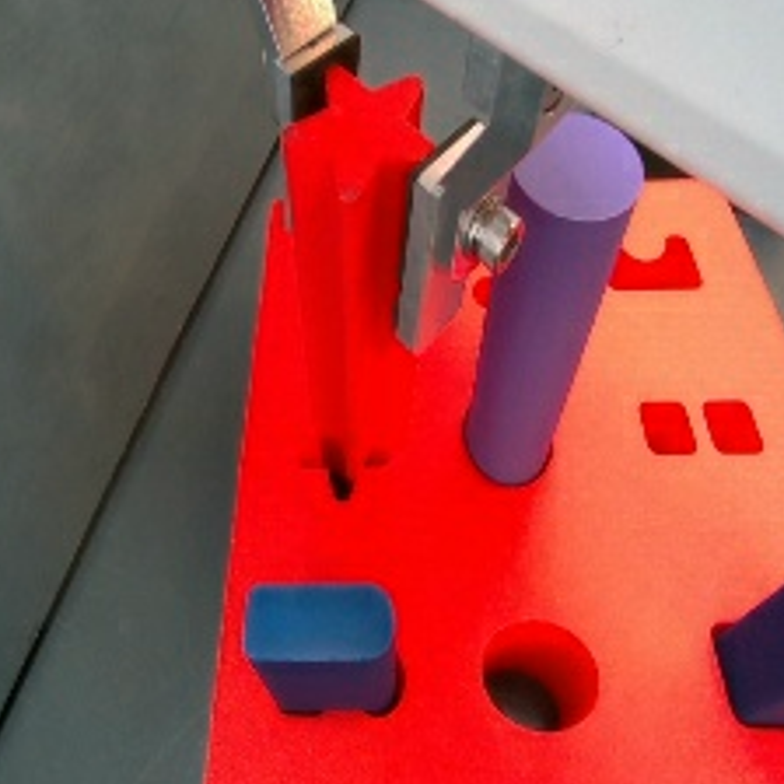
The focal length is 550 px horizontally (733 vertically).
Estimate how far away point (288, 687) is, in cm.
15.7
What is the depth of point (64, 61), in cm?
29.2
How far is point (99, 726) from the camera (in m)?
0.229
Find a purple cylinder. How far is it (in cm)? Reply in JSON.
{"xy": [575, 194], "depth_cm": 13.5}
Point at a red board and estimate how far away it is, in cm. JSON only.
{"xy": [610, 579], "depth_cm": 19.1}
